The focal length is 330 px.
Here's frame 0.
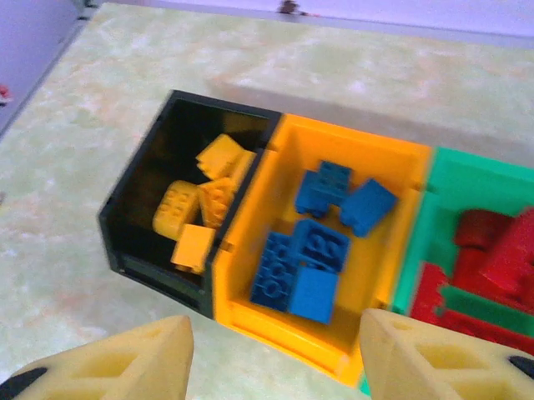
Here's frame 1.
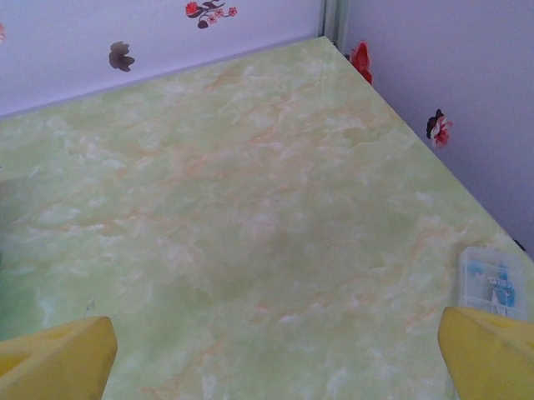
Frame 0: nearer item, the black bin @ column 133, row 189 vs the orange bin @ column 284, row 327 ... The orange bin
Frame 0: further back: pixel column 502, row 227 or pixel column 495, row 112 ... Pixel column 495, row 112
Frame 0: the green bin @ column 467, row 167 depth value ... 0.23 m
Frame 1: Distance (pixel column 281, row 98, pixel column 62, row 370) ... 0.38 m
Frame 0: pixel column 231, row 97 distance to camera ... 0.40 m
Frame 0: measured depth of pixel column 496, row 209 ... 0.26 m
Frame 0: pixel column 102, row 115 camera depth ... 0.44 m
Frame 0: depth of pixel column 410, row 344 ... 0.07 m
